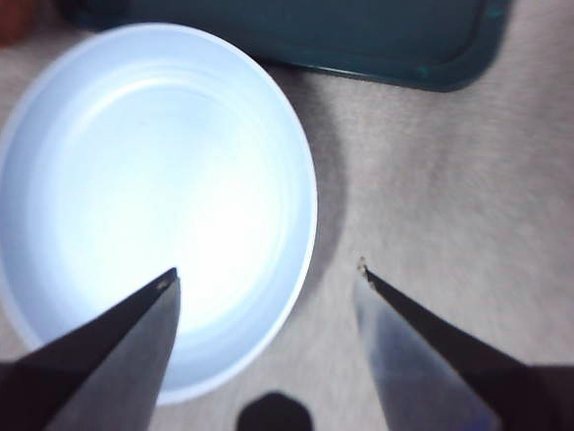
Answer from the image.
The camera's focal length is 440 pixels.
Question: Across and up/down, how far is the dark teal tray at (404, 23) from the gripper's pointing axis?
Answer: 69 millimetres to the right, 71 millimetres up.

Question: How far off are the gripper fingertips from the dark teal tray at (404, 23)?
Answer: Roughly 169 millimetres.

